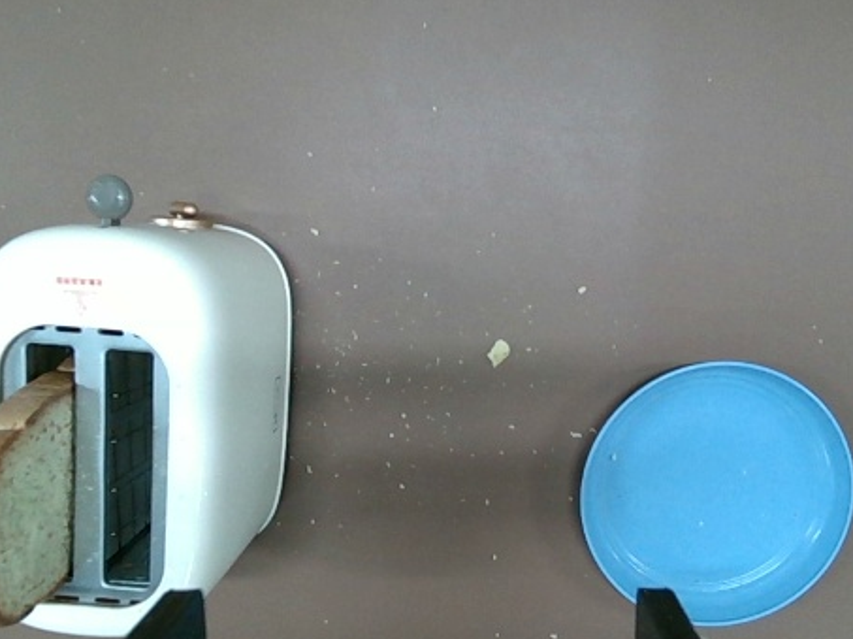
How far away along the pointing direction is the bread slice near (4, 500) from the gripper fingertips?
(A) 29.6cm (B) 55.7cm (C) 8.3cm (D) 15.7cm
(D) 15.7cm

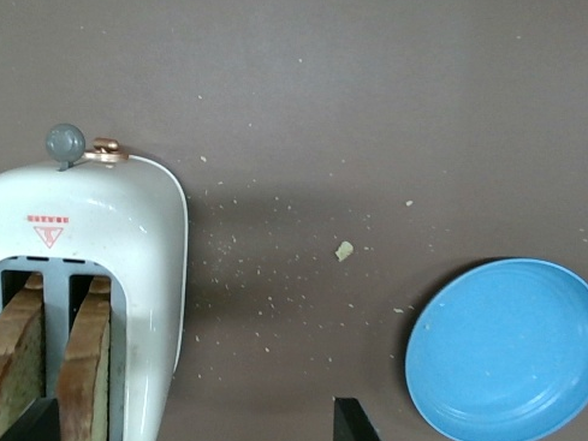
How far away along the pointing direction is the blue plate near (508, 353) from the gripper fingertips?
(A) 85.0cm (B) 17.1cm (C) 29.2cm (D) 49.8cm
(C) 29.2cm

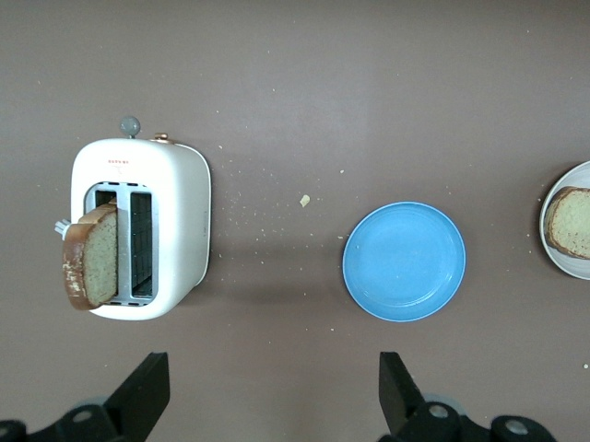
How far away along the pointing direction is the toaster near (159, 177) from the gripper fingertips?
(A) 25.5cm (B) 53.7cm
(A) 25.5cm

